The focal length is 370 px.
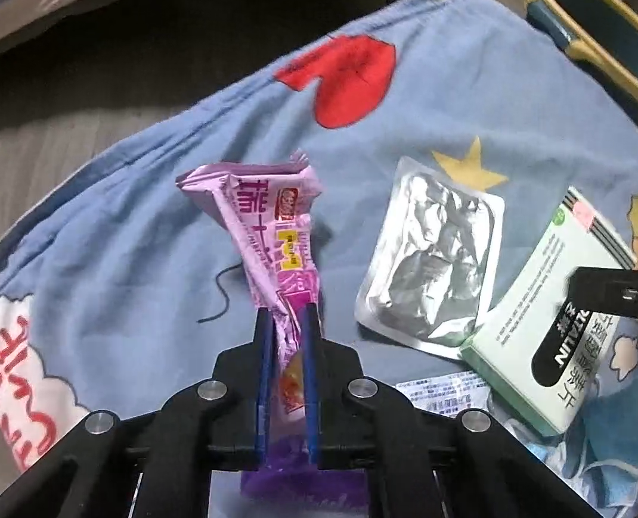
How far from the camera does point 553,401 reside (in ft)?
0.44

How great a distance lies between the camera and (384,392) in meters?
0.08

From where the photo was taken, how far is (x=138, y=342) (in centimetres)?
15.7

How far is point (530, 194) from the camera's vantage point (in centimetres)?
20.0

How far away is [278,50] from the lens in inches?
21.06

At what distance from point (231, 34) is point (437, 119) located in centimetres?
50.5

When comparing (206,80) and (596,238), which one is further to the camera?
(206,80)

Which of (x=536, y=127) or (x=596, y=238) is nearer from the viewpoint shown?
(x=596, y=238)

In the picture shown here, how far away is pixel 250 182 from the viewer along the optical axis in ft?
0.44

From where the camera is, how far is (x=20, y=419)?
0.13 metres

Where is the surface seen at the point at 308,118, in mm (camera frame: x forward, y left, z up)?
(197, 5, 79)

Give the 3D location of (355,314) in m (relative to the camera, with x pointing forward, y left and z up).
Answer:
(0.168, -0.017, -0.026)

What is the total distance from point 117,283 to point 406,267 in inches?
5.55

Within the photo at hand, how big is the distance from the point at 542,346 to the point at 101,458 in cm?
17.3

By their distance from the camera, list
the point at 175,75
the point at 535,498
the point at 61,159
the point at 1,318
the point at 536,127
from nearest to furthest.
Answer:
the point at 535,498
the point at 1,318
the point at 536,127
the point at 61,159
the point at 175,75

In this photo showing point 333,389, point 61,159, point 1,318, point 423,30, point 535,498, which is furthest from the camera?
point 61,159

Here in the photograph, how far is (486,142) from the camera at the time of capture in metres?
0.21

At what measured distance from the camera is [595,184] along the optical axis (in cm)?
20.5

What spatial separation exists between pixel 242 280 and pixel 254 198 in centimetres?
5.2

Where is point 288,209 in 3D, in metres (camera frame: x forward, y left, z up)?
(0.149, 0.012, 0.020)

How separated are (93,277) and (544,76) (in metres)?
0.35

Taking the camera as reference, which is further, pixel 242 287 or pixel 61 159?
pixel 61 159

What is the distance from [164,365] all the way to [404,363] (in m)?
0.11
